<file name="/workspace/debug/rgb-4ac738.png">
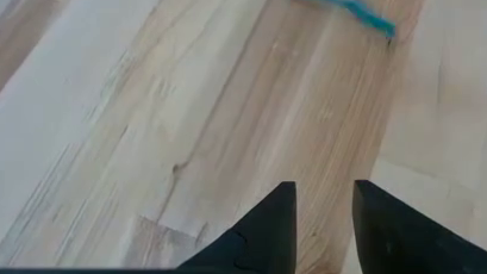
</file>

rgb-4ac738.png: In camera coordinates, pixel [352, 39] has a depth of 7.4 inches.
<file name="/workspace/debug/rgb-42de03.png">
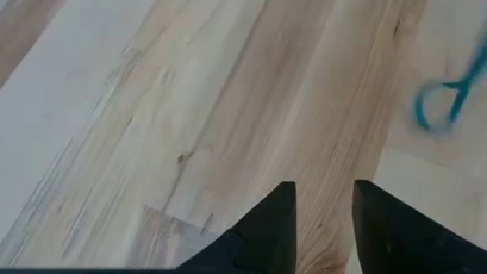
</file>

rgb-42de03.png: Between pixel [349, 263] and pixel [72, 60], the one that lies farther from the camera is pixel [72, 60].
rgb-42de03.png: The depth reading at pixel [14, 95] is 7.6 inches.
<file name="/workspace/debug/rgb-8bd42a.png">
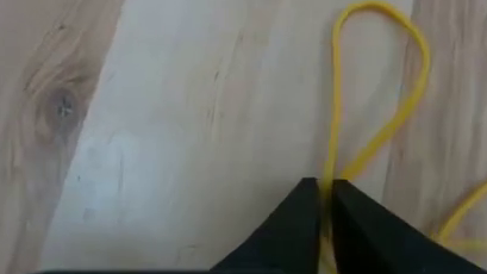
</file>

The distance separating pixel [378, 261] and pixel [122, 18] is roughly 3.3 inches.
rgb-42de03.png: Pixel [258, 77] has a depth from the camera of 7.1 inches.
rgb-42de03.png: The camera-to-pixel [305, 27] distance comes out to 7.4 inches.
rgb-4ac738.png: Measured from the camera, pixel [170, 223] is 6.4 inches away.
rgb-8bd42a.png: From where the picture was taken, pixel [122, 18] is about 4.0 inches away.
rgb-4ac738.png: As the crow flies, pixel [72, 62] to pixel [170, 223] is 3.8 inches.
